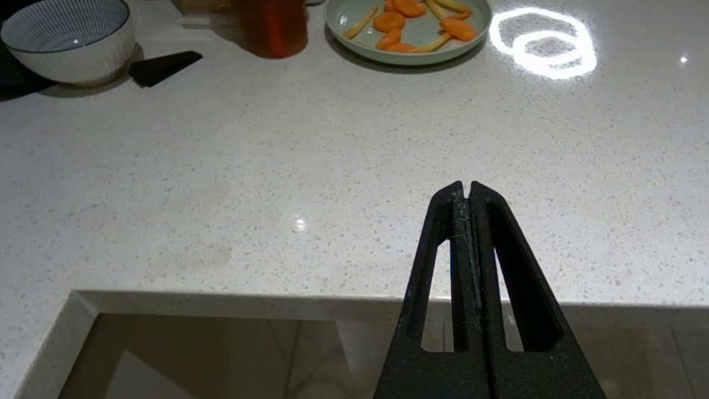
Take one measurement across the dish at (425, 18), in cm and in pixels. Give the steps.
True size ≈ 19.8 cm
Endpoints: (325, 18), (490, 18)
Apparent size = 490 - 325 = 165 px
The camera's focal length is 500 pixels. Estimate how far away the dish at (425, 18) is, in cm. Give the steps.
Depth = focal length × true size / apparent size = 500 × 19.8 / 165 = 60.0 cm
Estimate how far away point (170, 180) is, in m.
0.437
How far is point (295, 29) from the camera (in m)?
0.545
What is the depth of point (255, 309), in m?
0.379
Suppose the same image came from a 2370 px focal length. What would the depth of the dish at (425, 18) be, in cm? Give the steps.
Depth = focal length × true size / apparent size = 2370 × 19.8 / 165 = 284.4 cm
